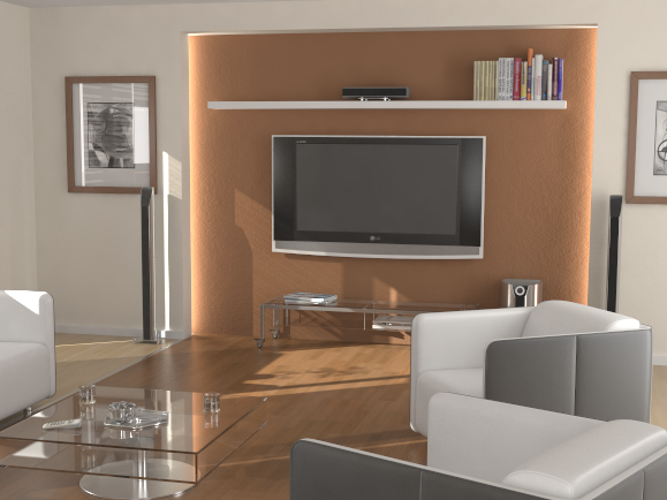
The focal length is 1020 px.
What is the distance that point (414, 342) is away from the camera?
508 cm

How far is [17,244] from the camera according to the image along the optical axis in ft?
25.6

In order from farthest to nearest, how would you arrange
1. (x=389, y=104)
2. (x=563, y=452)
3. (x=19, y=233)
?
(x=19, y=233)
(x=389, y=104)
(x=563, y=452)

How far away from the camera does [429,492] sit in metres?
2.66

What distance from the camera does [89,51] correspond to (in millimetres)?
7783

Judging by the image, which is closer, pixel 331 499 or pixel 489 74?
pixel 331 499

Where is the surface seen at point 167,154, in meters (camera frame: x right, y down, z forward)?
(-1.25, -0.72, 7.71)

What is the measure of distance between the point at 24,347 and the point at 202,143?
2.76 metres

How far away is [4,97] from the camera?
24.8 feet

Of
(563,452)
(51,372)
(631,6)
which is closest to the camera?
(563,452)

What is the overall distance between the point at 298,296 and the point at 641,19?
305 cm

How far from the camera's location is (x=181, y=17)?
7.58 meters

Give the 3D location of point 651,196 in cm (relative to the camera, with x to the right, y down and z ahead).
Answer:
(215, -36, 690)

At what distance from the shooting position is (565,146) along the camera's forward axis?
726 centimetres

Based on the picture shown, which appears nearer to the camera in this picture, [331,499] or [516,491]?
[516,491]

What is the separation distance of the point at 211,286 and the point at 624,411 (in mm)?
4062

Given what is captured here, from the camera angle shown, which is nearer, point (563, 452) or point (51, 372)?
point (563, 452)

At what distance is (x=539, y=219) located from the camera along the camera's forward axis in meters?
7.35

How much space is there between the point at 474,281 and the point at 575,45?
1.82 m

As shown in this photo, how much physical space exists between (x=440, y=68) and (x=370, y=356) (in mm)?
2139

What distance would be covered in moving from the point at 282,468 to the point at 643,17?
4013mm

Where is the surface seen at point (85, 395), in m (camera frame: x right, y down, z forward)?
(-1.14, 0.67, 4.70)

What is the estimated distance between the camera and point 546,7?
695 cm
